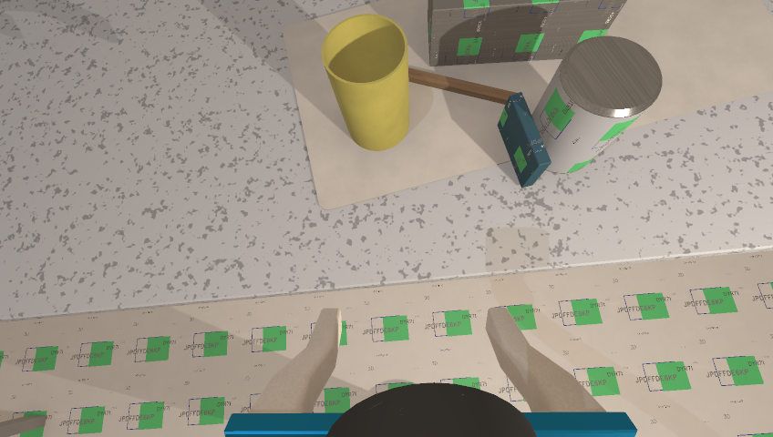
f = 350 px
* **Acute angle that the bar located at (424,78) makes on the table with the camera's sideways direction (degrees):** 19
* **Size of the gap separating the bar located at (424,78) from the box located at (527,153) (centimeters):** 2
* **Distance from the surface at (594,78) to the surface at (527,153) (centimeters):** 8
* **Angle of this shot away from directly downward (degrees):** 17
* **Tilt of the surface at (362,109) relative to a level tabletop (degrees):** 90
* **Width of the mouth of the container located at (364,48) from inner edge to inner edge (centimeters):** 7
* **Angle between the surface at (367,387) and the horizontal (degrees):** 0
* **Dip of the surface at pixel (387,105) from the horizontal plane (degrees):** 90
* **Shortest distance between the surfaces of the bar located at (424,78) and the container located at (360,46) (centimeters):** 3
